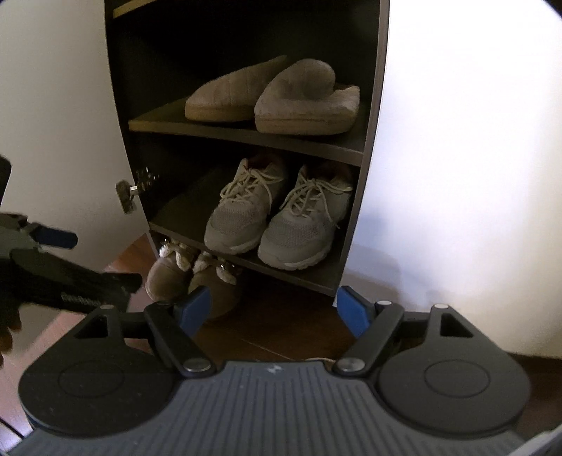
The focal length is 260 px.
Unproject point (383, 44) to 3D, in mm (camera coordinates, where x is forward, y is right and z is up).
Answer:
(155, 85, 141)

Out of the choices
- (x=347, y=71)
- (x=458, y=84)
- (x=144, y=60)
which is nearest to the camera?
(x=458, y=84)

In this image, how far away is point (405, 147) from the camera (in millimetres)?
198

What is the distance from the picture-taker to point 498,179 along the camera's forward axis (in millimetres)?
166

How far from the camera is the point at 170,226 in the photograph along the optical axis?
1.559 feet

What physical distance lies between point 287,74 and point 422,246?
24.2 cm

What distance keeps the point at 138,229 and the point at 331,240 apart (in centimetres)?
35.4

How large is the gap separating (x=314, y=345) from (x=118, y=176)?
450mm

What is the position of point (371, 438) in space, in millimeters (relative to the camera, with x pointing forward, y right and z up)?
(33, 18, -38)

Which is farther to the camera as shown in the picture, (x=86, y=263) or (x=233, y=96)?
(x=86, y=263)

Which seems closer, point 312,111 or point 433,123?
point 433,123

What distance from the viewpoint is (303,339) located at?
443mm

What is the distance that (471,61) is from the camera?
12.6 centimetres

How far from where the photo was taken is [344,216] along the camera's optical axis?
0.419 m

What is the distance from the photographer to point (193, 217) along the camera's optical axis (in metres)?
0.493

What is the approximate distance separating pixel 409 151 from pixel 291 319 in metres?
0.375

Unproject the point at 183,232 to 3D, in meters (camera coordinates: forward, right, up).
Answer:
(0.465, -0.165, -0.009)

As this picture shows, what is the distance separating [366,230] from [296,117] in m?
0.137

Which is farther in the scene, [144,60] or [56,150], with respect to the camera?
[144,60]

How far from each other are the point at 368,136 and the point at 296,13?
38.5 cm

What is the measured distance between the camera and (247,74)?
0.271m

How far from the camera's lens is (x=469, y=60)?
12.6 centimetres

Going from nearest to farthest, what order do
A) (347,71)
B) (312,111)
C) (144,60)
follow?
(312,111), (144,60), (347,71)
